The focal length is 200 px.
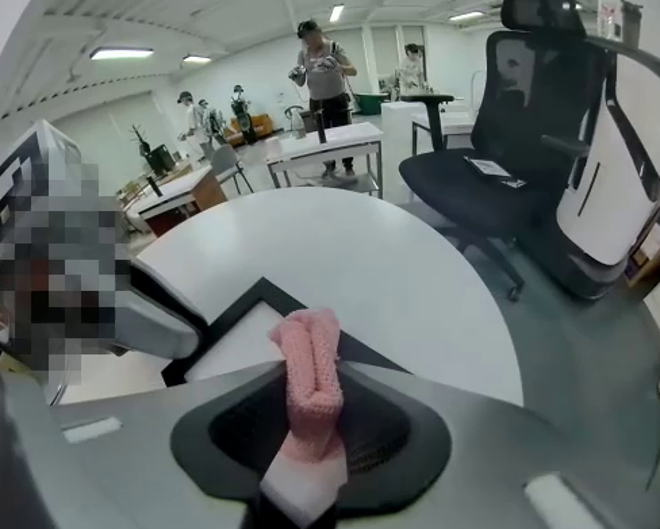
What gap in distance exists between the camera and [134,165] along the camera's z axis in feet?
9.367

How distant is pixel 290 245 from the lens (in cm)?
20.7

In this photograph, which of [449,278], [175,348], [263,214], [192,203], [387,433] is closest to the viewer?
[387,433]

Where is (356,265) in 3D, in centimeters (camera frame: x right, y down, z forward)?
(2.2, 0.1, 17.4)

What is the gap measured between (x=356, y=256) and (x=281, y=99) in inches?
246.29

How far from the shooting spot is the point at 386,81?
4.165 m

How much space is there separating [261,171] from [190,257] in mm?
3403

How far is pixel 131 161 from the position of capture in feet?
9.106

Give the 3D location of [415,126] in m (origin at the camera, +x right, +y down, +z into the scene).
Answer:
(0.671, -1.043, 1.337)

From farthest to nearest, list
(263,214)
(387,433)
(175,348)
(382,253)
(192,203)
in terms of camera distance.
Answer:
1. (192,203)
2. (263,214)
3. (382,253)
4. (175,348)
5. (387,433)

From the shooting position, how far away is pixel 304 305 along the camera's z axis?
15.6 centimetres

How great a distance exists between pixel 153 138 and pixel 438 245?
5.685 m

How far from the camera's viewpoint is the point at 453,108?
2.800 meters

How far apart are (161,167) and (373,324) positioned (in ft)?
16.544

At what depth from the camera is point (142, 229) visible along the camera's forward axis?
8.029 feet

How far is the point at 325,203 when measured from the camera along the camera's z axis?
24.8 centimetres

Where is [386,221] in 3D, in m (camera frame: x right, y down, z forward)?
(0.058, -0.044, 0.207)

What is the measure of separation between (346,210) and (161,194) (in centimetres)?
164.0

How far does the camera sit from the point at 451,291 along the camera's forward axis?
14.2 cm

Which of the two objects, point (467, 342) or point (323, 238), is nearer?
point (467, 342)

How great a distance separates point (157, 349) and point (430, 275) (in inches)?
7.86

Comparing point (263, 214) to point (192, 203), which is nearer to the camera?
point (263, 214)
